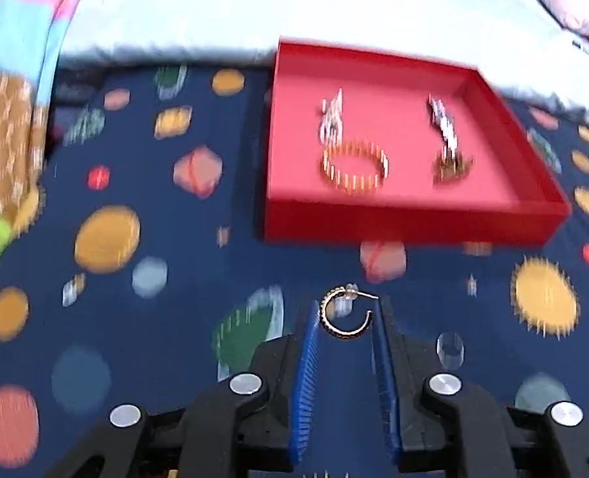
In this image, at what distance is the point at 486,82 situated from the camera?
389 millimetres

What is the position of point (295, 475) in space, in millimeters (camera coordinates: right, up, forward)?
(-3, -128, 189)

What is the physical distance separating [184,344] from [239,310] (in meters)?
0.042

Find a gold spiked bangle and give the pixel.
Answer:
[354,167]

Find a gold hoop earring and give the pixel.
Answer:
[345, 316]

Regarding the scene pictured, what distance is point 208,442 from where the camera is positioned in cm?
6.7

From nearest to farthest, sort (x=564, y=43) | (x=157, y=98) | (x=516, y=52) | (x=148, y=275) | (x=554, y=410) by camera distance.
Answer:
(x=554, y=410) < (x=148, y=275) < (x=157, y=98) < (x=516, y=52) < (x=564, y=43)

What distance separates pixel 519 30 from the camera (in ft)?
2.043

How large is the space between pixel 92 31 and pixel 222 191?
299mm

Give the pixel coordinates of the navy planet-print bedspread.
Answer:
(137,302)

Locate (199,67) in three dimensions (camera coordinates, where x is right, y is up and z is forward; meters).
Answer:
(-0.115, 0.195, 0.423)

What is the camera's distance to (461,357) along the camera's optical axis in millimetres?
238

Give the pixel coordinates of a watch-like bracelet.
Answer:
(445,137)

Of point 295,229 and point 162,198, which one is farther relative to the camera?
point 162,198

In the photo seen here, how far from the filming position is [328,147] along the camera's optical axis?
13.82 inches

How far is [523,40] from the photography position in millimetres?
578

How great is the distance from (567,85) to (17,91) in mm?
734

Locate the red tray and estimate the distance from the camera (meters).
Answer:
(410, 224), 0.271 meters

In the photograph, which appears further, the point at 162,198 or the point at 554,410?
the point at 162,198

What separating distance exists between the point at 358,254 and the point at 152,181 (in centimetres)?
17.4

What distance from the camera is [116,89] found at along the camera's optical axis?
0.396 m

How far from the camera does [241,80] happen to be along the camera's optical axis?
416 millimetres
